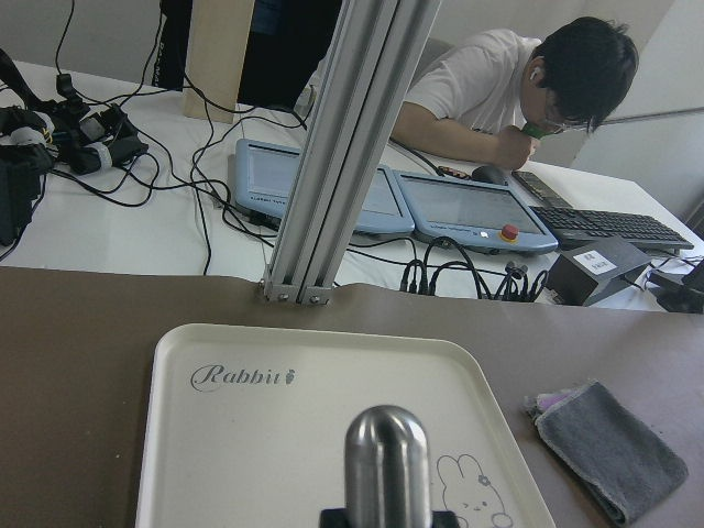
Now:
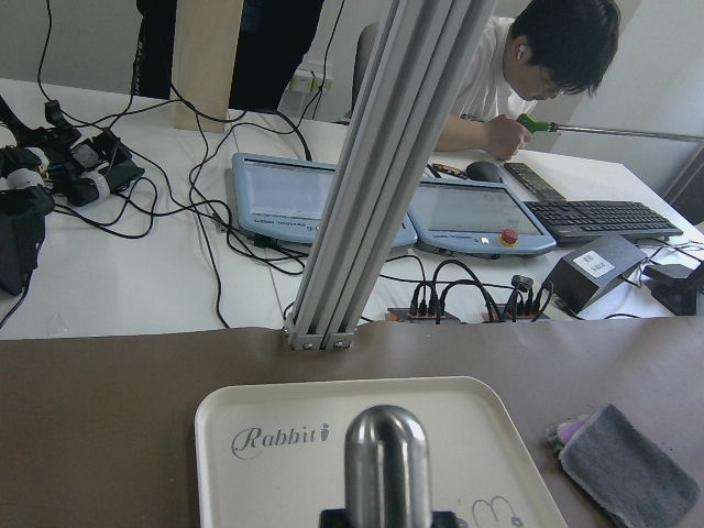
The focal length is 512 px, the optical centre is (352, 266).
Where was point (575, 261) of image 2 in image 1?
[576, 258]
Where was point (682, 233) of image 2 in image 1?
[693, 247]
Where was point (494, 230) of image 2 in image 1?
[494, 226]
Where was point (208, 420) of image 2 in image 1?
[169, 353]
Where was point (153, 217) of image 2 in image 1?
[152, 189]
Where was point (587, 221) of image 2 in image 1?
[593, 227]
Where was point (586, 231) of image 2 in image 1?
[591, 236]
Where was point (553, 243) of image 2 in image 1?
[555, 243]
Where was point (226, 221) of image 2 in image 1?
[223, 199]
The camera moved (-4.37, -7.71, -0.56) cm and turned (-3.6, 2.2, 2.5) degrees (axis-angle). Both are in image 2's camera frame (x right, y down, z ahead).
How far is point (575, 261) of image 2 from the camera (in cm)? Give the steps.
Same point in image 1: (576, 258)
Lens distortion: small
Without the rotation = (576, 258) rotated by (3.6, -2.2, -2.5) degrees = (552, 217)
Shift in y = 217 - 261 = -44 px
Pixels from centre = 217 - 266 = -49 px
Depth = (focal length × move down - pixels from centre × move ahead) / shift = (512 × (-7.71) - (-49) × (-0.56)) / (-44) = (-3947.52 - 27.44) / (-44) = -3974.96 / (-44) = 90.3 cm
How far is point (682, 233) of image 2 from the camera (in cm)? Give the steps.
Same point in image 1: (693, 247)
Lens distortion: small
Without the rotation = (693, 247) rotated by (3.6, -2.2, -2.5) degrees = (665, 201)
Shift in y = 201 - 233 = -32 px
Pixels from centre = 201 - 266 = -65 px
Depth = (focal length × move down - pixels from centre × move ahead) / shift = (512 × (-7.71) - (-65) × (-0.56)) / (-32) = (-3947.52 - 36.4) / (-32) = -3983.92 / (-32) = 124.5 cm
